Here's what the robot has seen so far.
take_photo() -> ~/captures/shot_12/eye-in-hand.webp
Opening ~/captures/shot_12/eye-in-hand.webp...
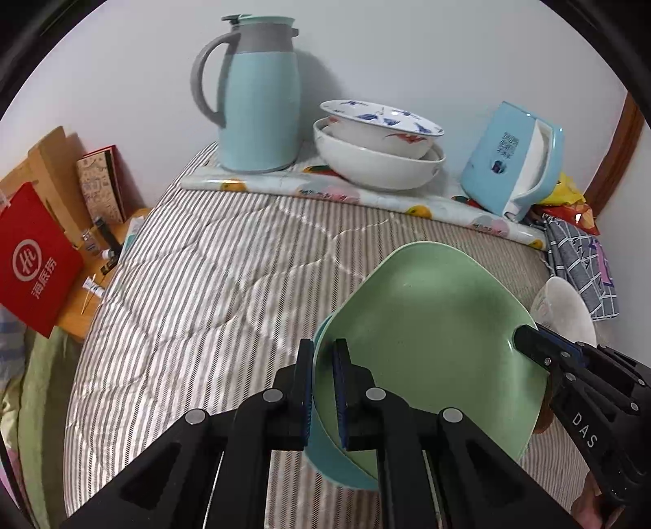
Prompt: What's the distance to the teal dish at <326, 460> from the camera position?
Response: about 4.6 inches

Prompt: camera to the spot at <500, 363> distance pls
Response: about 5.4 inches

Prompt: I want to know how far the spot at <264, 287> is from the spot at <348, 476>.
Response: about 7.0 inches

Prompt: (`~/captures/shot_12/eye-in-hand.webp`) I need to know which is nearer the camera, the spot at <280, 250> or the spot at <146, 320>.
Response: the spot at <146, 320>

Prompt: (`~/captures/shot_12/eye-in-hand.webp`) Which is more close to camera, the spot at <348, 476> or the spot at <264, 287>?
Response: the spot at <348, 476>

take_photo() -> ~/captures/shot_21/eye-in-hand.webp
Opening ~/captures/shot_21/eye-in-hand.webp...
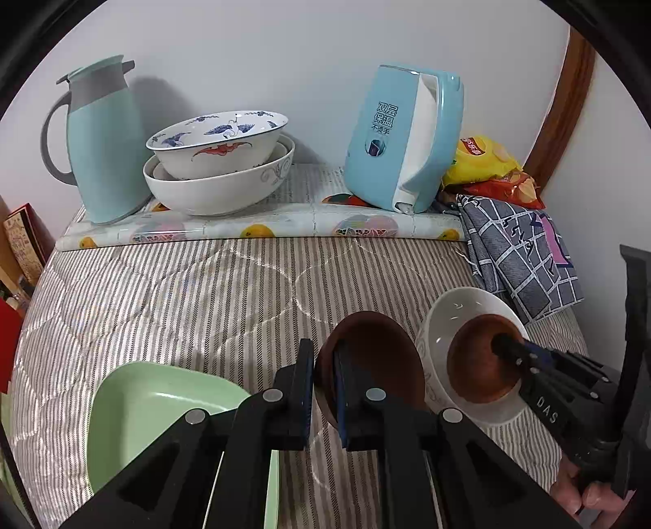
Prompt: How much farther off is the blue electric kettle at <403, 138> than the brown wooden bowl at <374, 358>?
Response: about 4.8 inches

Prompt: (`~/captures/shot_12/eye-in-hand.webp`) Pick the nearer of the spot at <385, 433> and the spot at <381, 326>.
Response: the spot at <385, 433>

